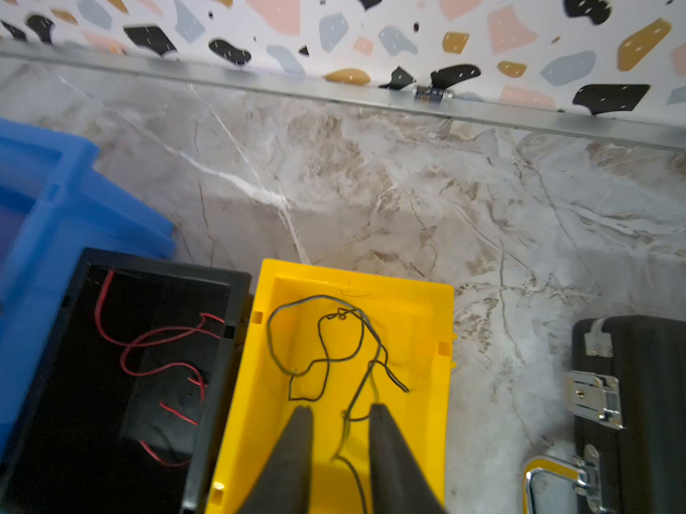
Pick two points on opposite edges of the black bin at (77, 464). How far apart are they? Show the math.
Actual size ≈ 12.2 cm
Edge pixels: (35, 371), (226, 416)
Size in pixels = sqrt((226 - 35)^2 + (416 - 371)^2) = 196 px
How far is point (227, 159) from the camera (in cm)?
29.6
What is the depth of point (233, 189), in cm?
28.7
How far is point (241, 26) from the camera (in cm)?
30.0
